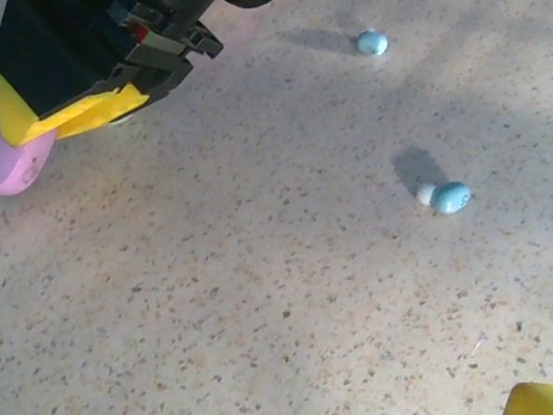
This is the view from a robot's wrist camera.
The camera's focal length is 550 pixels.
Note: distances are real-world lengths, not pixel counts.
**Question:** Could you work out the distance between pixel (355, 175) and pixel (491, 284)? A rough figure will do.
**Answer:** Roughly 9 centimetres

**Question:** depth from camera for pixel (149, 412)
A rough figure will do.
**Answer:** Roughly 23 centimetres

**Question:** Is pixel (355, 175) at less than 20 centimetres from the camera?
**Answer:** Nope

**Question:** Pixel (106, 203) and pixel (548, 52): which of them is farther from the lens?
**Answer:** Pixel (548, 52)

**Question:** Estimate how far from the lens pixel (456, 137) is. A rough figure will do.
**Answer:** Roughly 36 centimetres

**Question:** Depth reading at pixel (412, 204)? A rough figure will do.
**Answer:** Roughly 32 centimetres

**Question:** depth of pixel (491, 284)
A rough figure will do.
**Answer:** Roughly 29 centimetres

